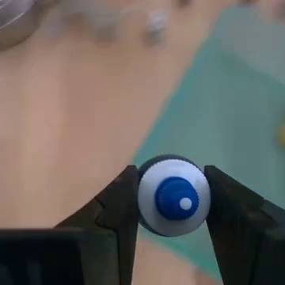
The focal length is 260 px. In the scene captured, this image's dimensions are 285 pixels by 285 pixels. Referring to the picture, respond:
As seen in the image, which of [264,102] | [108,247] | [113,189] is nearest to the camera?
[108,247]

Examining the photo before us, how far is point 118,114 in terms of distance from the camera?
314 mm

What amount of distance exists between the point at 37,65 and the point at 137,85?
0.128 m

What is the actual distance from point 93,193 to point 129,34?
20.9 cm

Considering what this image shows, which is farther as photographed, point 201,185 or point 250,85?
point 250,85

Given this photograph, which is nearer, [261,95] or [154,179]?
[154,179]

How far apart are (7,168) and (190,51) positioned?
0.266 meters

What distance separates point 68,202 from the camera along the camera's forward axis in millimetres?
287

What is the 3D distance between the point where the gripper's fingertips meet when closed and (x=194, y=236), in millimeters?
199

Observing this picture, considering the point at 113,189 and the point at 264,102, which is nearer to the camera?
the point at 113,189

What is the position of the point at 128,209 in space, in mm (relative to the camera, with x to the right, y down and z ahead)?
(-4, 20, 77)

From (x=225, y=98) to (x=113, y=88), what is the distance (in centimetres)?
14.1

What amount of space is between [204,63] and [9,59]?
248 millimetres

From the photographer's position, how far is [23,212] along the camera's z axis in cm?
28.3

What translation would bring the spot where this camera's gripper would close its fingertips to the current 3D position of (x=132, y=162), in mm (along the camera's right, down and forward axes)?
(-23, 5, 191)

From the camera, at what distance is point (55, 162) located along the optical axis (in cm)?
29.7

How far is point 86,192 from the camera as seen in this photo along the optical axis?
0.291m

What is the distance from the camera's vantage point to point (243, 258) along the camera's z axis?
0.230 ft

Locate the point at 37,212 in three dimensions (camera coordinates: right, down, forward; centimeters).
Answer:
(-11.5, 7.7, 28.4)

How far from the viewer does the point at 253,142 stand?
31.2 cm

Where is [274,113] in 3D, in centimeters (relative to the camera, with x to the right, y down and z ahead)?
(16.5, -3.6, 32.2)

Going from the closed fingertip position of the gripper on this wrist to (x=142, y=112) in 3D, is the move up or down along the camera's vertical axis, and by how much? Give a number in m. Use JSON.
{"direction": "up", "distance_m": 0.055}

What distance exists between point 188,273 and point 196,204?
22.3 centimetres

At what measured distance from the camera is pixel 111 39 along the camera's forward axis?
1.111 ft

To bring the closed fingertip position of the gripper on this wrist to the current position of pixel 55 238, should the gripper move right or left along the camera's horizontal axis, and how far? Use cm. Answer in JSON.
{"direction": "left", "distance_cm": 2.4}

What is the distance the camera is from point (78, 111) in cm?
31.3

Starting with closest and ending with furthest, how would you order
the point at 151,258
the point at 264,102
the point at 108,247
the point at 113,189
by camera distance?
the point at 108,247
the point at 113,189
the point at 151,258
the point at 264,102
